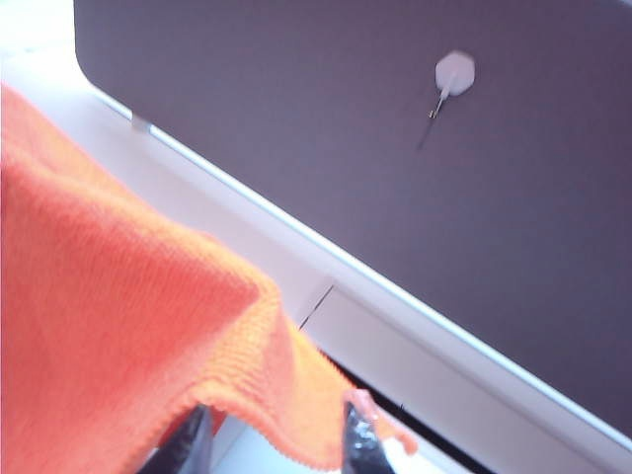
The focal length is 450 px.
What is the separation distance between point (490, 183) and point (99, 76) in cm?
46.8

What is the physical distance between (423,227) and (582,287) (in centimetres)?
14.6

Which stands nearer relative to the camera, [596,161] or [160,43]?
[596,161]

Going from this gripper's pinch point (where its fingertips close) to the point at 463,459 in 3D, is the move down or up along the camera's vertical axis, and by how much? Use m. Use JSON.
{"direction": "down", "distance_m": 0.165}

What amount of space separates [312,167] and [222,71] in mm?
132

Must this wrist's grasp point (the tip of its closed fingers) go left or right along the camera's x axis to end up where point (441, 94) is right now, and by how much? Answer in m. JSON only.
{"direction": "right", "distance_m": 0.106}

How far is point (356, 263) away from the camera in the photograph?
0.52 m

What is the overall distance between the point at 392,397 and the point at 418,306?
0.12 m

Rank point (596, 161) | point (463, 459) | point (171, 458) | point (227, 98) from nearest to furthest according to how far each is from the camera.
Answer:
point (171, 458) < point (596, 161) < point (463, 459) < point (227, 98)

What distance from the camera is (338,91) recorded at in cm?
40.8

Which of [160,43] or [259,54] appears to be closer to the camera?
[259,54]

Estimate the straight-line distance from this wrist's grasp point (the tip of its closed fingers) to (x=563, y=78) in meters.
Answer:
0.32

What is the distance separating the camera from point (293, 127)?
1.480ft

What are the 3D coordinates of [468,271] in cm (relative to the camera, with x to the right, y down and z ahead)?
(14.4, 3.5, 44.2)

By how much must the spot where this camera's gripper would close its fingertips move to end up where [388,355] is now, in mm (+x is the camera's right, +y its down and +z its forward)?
(77, 85, 360)

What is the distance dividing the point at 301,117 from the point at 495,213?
0.20m

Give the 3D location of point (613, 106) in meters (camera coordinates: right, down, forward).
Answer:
(0.204, -0.090, 0.314)

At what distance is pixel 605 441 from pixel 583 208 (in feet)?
0.92

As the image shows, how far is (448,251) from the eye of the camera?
440 mm

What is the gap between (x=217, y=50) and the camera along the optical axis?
1.464 feet

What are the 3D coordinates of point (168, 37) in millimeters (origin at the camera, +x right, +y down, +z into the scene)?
(-158, -205, 466)

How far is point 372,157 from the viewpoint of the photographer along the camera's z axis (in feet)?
1.40

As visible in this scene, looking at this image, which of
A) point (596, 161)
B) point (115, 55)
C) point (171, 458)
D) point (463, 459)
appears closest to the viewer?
point (171, 458)

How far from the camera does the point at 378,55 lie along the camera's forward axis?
374 millimetres

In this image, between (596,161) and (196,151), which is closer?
(596,161)

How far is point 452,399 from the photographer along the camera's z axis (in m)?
0.45

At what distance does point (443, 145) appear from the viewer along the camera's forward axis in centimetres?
38.7
